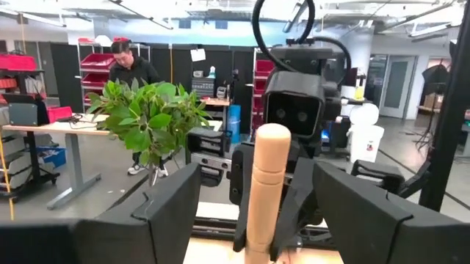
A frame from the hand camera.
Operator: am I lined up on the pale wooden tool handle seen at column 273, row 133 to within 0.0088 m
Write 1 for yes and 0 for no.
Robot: 0
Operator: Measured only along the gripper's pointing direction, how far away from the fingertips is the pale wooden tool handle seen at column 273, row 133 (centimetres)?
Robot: 0.7
